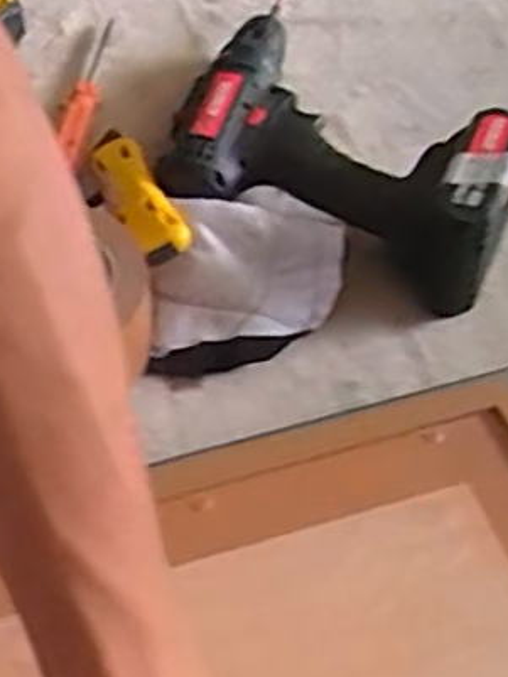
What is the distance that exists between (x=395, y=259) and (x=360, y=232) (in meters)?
0.027

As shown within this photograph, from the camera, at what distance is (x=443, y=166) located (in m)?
0.553

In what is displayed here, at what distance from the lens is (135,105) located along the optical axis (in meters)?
0.656

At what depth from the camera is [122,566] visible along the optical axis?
0.288 metres

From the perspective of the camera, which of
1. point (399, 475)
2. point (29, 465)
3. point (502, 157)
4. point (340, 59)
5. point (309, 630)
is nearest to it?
point (29, 465)

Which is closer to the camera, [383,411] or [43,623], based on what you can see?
[43,623]

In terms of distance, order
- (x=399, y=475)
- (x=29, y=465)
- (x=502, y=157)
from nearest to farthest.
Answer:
(x=29, y=465)
(x=399, y=475)
(x=502, y=157)

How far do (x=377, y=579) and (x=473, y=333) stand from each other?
16.8 centimetres

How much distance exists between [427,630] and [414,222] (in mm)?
215

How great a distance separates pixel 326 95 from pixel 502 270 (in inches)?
7.54

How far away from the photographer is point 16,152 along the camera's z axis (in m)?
0.252

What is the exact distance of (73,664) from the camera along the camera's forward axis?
288 millimetres

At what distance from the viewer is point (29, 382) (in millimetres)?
265

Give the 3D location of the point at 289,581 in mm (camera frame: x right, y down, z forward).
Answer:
(15, 105, 447)

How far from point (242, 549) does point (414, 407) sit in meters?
0.118

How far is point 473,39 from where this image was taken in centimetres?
72.3

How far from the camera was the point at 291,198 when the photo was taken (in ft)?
1.957

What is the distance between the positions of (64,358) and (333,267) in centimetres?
31.1

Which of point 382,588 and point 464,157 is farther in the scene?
point 464,157

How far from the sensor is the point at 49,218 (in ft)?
0.860

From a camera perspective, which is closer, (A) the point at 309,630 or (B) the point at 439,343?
(A) the point at 309,630

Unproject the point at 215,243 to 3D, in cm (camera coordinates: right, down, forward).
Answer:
(-2.2, -5.3, 55.2)

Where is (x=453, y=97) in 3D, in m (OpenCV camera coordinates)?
(0.137, -0.165, 0.668)
